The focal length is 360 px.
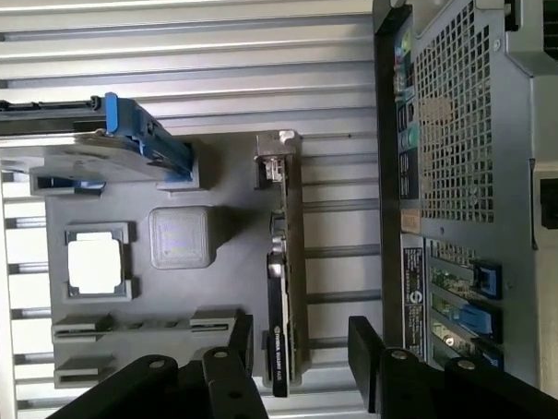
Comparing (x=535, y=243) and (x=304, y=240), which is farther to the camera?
(x=304, y=240)

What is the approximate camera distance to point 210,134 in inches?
12.06

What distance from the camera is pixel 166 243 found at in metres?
0.165

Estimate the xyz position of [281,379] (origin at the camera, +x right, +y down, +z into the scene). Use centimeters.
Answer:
(0.2, 11.0, 23.3)

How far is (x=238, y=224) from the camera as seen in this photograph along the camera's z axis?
1.000 ft

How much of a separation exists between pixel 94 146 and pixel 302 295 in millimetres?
203

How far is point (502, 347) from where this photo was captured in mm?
164

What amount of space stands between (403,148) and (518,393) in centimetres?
22.4

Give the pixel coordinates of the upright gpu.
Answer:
(293, 227)

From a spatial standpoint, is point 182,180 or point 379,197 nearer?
point 182,180

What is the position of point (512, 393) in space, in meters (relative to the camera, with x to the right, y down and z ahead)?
(0.055, 0.043, 0.084)

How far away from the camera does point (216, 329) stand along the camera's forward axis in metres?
0.279

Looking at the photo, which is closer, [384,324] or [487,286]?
[487,286]

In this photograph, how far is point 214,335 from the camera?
284 mm

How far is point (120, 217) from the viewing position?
11.88 inches

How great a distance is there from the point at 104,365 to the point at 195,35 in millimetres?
285

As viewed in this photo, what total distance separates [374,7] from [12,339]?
1.362 ft

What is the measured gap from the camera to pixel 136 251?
302 mm
